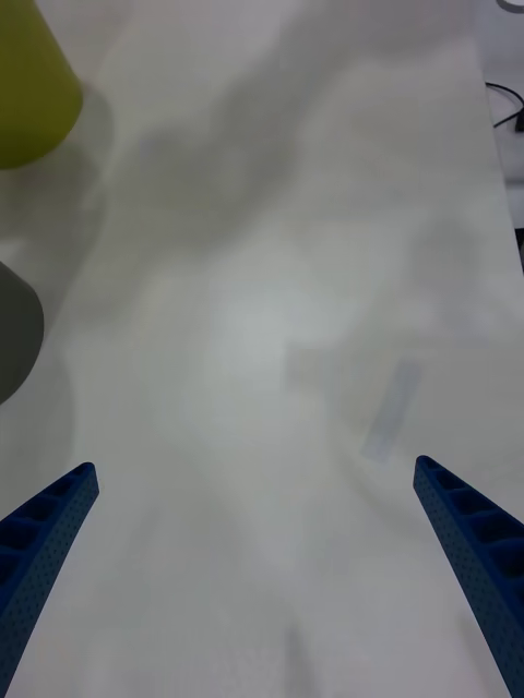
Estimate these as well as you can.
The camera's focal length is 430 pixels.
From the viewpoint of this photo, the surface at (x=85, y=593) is 335 mm away.
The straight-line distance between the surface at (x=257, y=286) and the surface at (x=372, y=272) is 102 mm.
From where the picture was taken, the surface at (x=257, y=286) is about 388 mm away.
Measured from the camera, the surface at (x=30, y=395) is 412 mm away.
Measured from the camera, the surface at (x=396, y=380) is 339 mm away.
